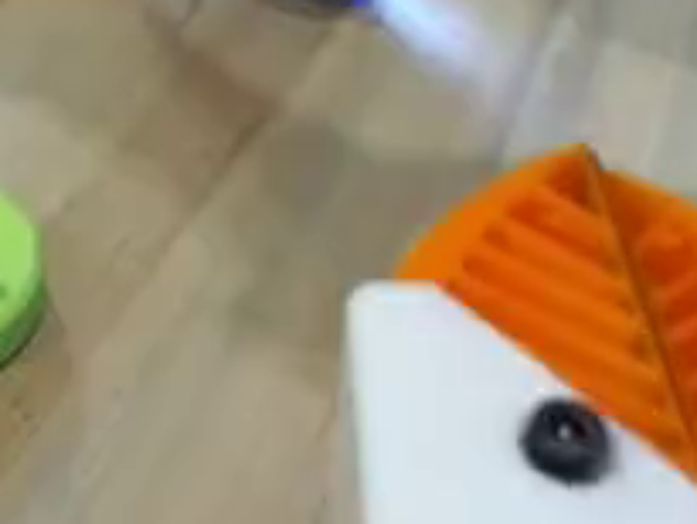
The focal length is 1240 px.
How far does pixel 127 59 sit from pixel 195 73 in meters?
0.030

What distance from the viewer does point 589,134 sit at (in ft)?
1.651

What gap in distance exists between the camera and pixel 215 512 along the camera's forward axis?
0.346m

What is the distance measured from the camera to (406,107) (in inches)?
19.84

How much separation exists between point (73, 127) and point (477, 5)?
208 mm

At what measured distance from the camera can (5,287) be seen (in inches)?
14.66

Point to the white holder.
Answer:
(470,505)

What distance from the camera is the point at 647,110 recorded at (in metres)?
0.524

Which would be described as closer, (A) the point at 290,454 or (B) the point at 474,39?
(A) the point at 290,454

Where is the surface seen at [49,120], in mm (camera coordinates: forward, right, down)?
(471, -116, -55)

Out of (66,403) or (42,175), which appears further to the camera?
(42,175)

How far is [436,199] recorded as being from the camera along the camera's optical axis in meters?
0.462

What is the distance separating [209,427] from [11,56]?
0.211 m

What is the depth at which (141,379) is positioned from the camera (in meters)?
0.379

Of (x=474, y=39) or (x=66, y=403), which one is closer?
(x=66, y=403)

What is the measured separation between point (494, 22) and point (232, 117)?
0.147 metres

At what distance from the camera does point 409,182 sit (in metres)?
0.467

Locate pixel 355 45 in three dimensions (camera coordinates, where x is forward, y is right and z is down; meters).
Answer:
(0.536, 0.003, -0.095)
